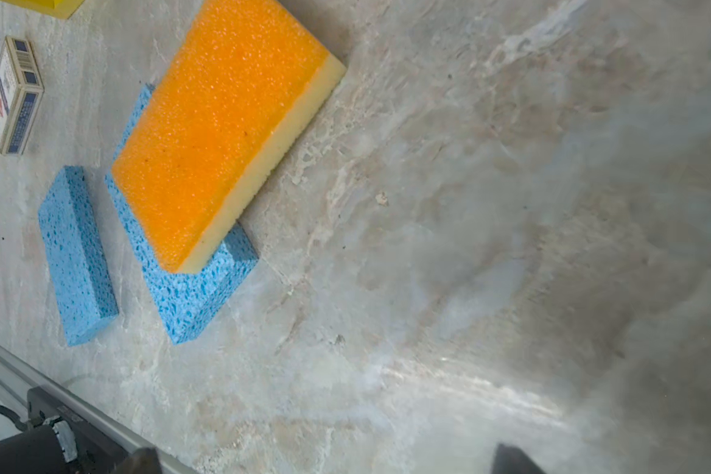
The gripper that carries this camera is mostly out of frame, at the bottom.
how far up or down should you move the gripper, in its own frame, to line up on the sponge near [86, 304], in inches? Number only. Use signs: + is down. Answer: 3.6
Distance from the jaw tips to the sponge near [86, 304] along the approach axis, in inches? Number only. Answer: 7.6
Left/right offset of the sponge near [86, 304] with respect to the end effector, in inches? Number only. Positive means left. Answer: 6.9
